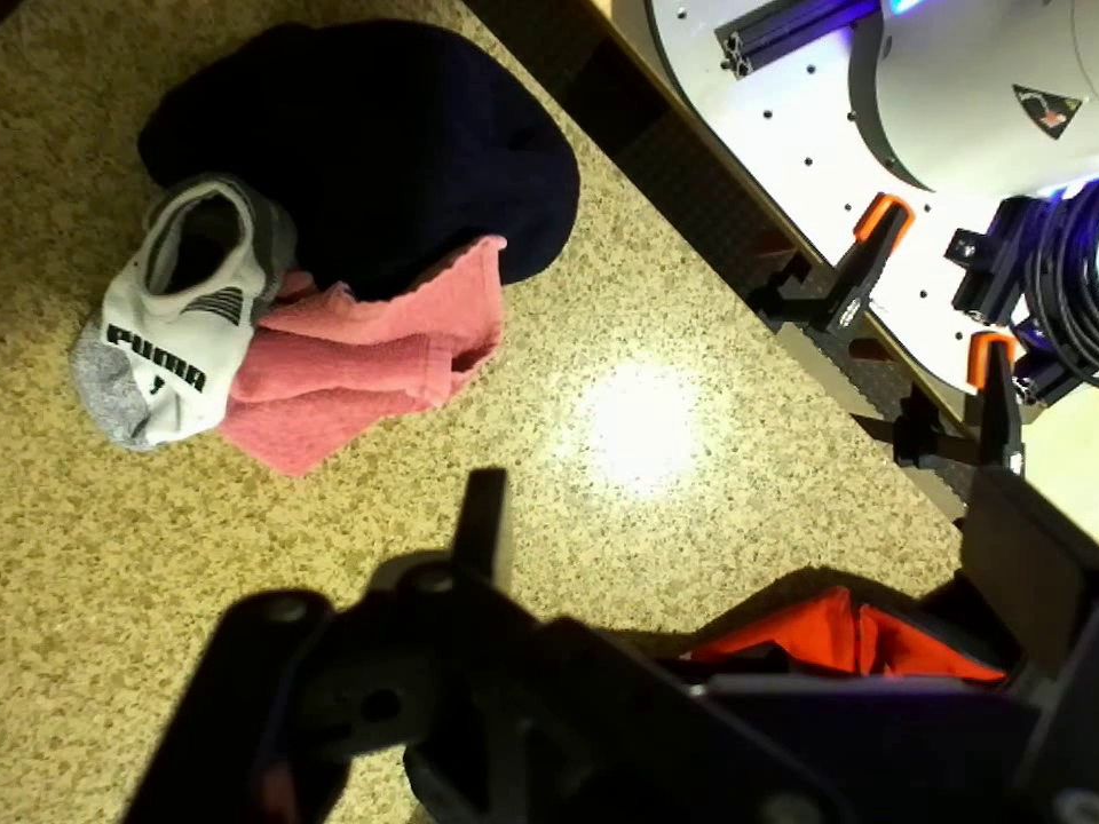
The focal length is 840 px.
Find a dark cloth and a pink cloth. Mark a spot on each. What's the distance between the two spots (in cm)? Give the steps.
Dark cloth: at (364, 116), depth ≈ 41.3 cm
Pink cloth: at (354, 364), depth ≈ 45.4 cm
Difference across the image ≈ 12.1 cm
Depth difference = 45.4 - 41.3 = 4.1 cm
Distance = √(difference across the image² + depth difference²) = √(12.1² + 4.1²) = 12.8 cm
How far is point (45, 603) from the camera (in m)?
0.485
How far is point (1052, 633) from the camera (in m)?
0.132
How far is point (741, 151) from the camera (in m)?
0.523
